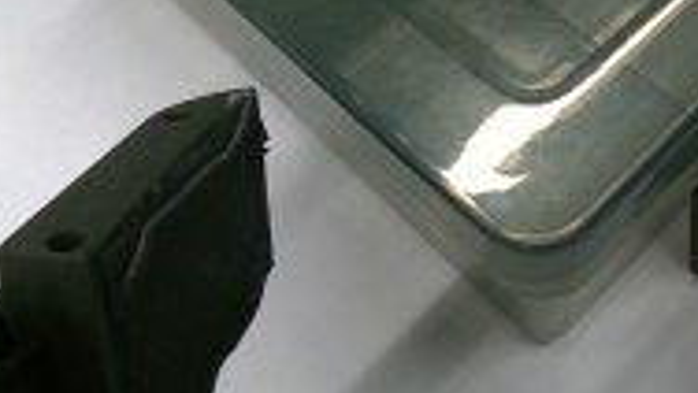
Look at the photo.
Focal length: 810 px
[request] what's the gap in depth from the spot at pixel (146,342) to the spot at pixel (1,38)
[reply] Around 103 mm
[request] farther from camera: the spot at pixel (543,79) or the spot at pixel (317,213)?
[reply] The spot at pixel (317,213)
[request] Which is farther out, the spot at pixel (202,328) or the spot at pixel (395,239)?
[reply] The spot at pixel (395,239)
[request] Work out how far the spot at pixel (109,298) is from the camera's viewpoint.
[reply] Around 68 mm
